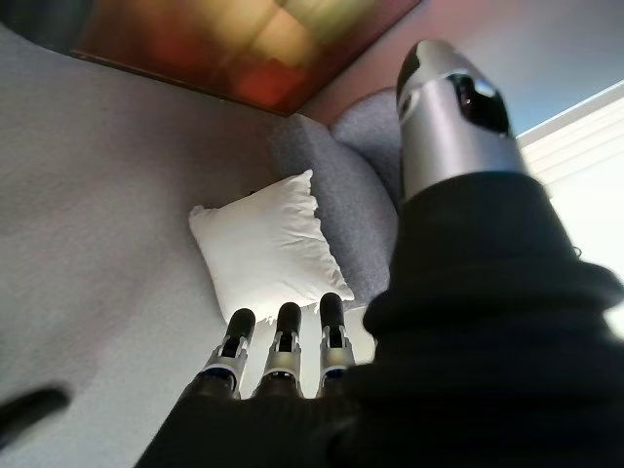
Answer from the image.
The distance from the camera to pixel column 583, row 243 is 75.2 inches.
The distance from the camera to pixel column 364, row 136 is 44.9 inches.
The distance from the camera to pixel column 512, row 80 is 50.2 inches.
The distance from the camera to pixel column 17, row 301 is 22.5 inches.
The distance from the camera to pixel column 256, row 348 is 37.1 inches.
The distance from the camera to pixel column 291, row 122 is 36.6 inches.
